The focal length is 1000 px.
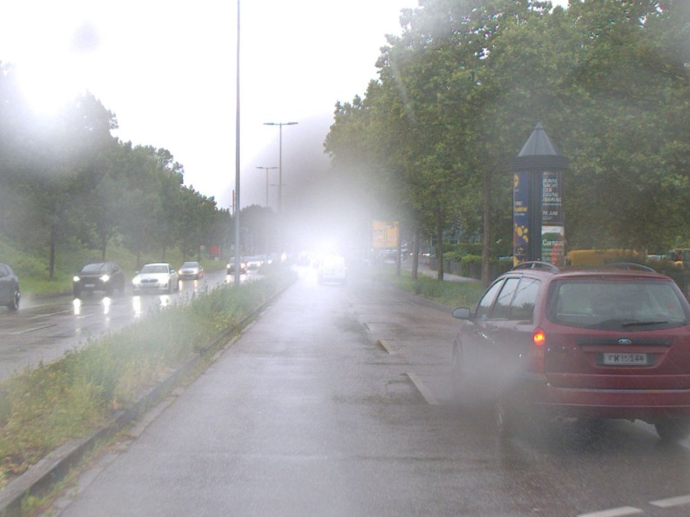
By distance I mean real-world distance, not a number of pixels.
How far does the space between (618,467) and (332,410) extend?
11.3 feet

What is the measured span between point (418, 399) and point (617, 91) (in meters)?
34.0

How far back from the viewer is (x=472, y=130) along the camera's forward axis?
35.1 metres

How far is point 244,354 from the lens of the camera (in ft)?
52.4

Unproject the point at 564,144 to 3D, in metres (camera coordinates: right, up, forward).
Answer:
(7.64, 3.77, 35.16)

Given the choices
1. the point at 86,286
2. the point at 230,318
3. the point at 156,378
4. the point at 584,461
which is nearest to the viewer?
the point at 584,461

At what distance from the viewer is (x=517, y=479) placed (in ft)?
24.9

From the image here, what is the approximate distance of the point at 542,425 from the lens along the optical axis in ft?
26.0

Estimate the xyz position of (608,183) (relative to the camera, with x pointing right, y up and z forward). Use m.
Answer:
(10.88, 2.95, 41.82)

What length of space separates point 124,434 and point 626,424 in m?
4.10

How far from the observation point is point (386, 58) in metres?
38.7

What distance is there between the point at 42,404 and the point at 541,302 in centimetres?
443

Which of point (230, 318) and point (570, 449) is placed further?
point (230, 318)

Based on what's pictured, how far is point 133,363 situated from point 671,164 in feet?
87.3

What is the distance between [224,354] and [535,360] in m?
8.73

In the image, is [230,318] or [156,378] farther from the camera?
[230,318]

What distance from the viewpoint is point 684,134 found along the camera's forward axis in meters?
33.4

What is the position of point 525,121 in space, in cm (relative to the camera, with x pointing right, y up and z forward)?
(614, 444, 3442)

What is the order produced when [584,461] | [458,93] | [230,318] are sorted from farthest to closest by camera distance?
[458,93], [230,318], [584,461]

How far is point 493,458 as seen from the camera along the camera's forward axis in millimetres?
7919

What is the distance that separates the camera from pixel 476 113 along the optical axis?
35591 millimetres

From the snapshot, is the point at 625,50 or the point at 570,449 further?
the point at 625,50

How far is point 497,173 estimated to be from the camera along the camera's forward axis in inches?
1413
